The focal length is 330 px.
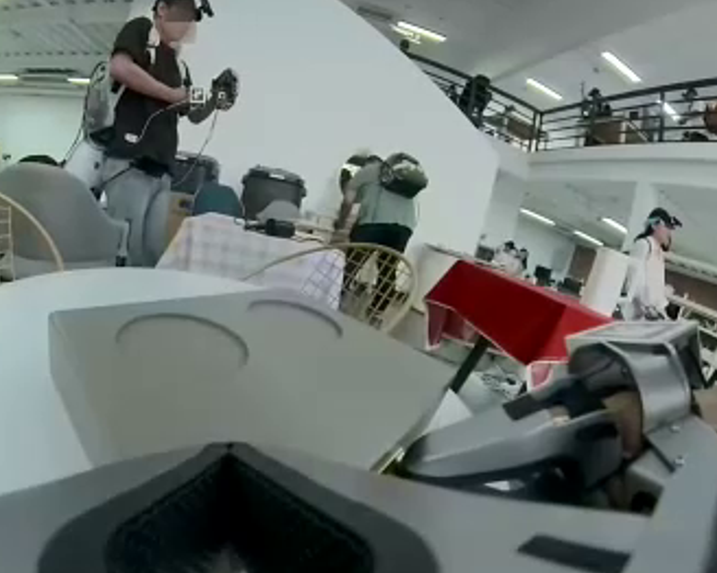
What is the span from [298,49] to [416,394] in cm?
397.5

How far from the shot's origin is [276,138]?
3.273 m

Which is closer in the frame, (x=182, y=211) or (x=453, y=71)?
(x=182, y=211)

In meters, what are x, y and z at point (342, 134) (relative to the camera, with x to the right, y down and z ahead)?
(-0.103, -1.639, 3.501)

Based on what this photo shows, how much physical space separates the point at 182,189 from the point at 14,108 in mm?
4374

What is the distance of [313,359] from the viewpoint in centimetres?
21.2

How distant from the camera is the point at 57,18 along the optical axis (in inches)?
77.84

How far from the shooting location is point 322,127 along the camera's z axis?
341.4 centimetres

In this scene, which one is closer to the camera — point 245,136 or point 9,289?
point 9,289

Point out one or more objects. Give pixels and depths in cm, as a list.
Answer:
- box [230,375]: 16.1 cm

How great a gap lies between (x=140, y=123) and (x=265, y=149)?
2337 mm

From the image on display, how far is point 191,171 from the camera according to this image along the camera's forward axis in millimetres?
2483

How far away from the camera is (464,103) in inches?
223.29

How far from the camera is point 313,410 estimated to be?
160 millimetres

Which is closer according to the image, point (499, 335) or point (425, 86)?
point (499, 335)

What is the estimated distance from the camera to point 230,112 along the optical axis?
3057 mm

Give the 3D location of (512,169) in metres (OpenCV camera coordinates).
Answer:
(2.808, -1.997, 5.964)

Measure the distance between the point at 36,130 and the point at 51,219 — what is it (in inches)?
214.90
